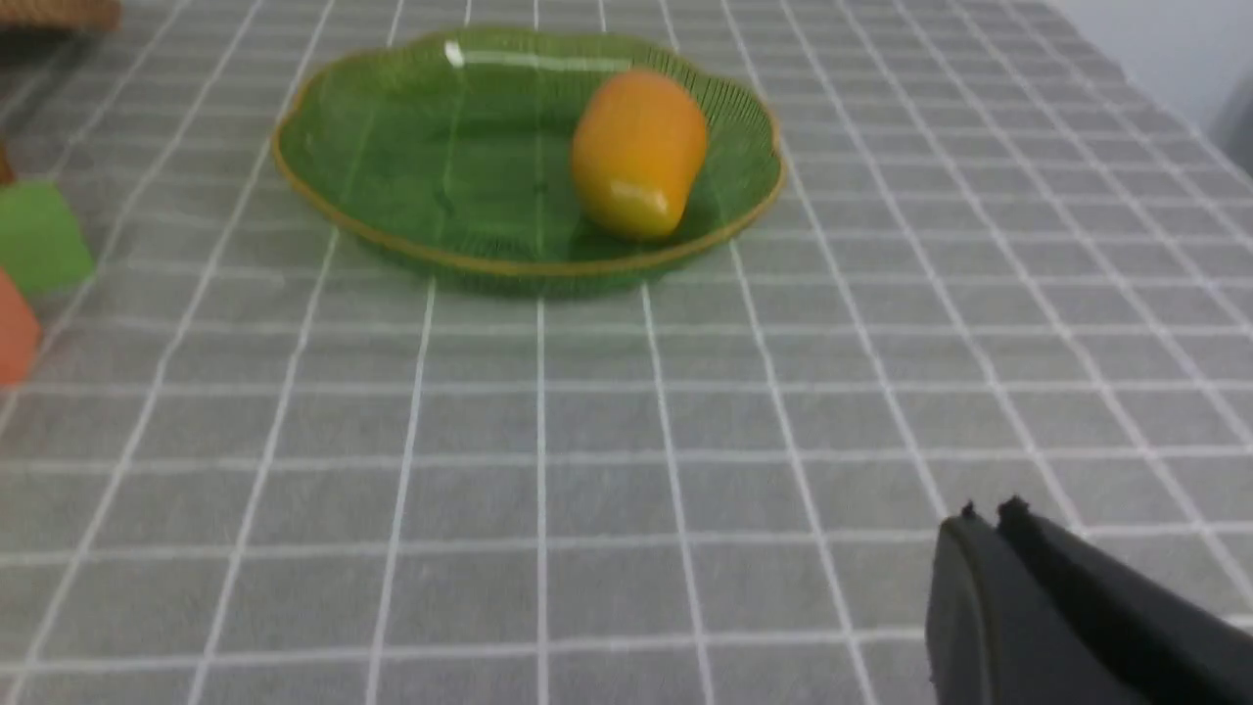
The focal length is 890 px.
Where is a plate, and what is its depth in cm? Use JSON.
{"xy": [419, 143], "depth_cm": 48.1}
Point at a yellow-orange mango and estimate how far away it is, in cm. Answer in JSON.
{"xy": [641, 135], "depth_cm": 40.9}
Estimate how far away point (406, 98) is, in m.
0.490
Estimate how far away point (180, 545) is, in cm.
28.3
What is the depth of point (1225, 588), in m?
0.302
